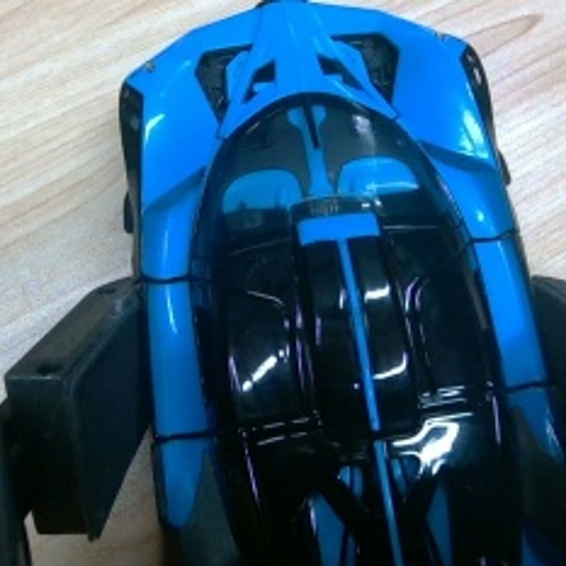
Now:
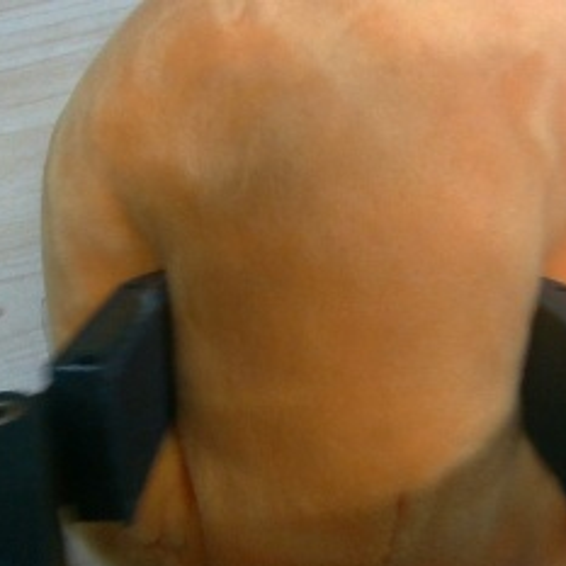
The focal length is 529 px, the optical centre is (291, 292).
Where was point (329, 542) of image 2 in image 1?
out of view
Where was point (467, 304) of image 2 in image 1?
out of view
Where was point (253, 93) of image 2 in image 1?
out of view
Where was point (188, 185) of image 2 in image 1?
out of view
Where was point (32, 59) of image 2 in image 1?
out of view
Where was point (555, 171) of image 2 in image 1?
out of view
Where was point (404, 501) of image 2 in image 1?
out of view
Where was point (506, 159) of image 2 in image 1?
out of view
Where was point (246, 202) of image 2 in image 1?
out of view
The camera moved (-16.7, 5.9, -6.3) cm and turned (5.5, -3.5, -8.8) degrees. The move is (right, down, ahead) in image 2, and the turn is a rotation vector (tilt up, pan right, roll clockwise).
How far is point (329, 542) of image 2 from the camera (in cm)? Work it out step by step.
In image 1: out of view, so can't triangulate
Depth by eye ≈ 9.0 cm
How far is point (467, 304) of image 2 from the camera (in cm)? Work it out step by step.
In image 1: out of view, so can't triangulate
Depth by eye ≈ 8.4 cm
